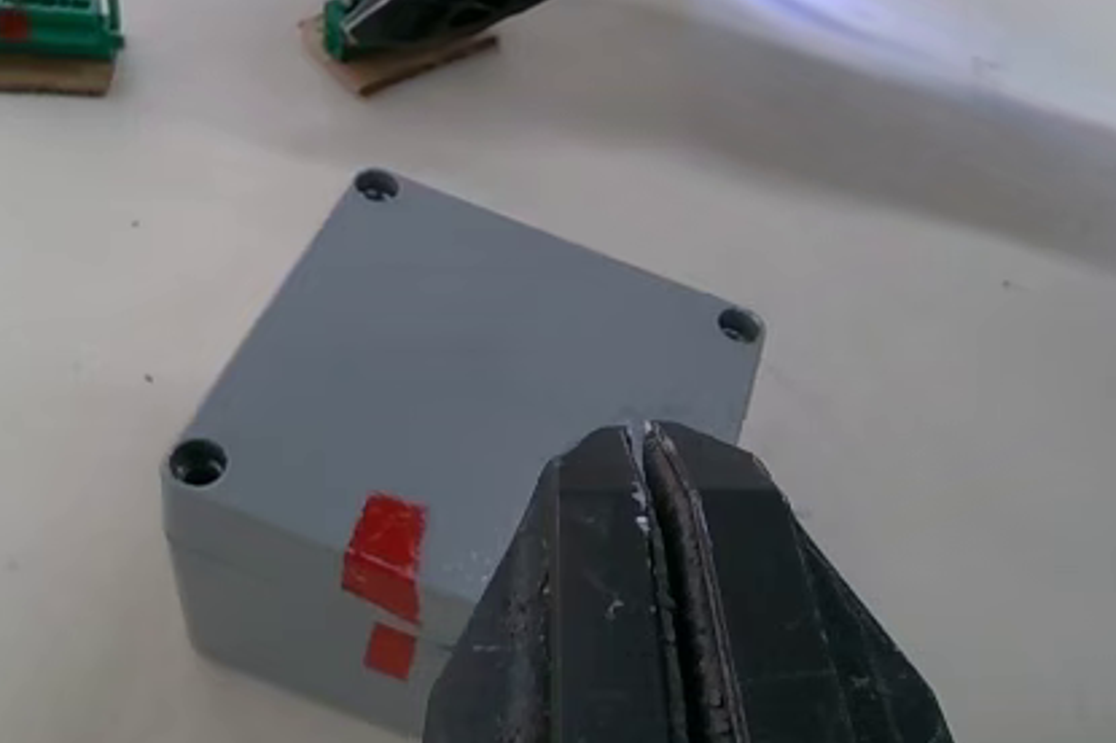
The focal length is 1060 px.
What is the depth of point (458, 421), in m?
0.159
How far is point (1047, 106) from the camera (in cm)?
36.2
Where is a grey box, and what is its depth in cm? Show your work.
Location: (439, 343)
Endpoints: (290, 688), (583, 249)
Size in pixels = sqrt((583 - 290)^2 + (688 - 249)^2) = 528 px
Real size ≈ 8.9 cm
Depth = focal length * real size / size in pixels = 1060 * 8.9 / 528 = 17.9 cm
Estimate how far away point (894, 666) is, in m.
0.067
